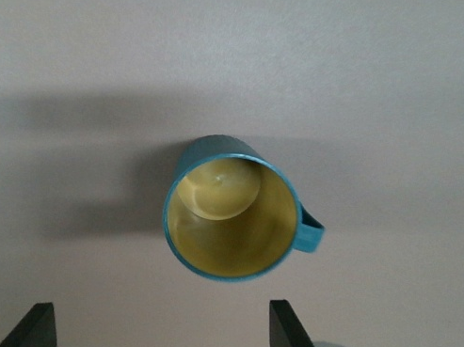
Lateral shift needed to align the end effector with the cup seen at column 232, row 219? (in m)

For the cup seen at column 232, row 219: 0.051 m to the right.

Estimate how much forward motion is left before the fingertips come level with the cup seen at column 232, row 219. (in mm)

About 149 mm, forward only.

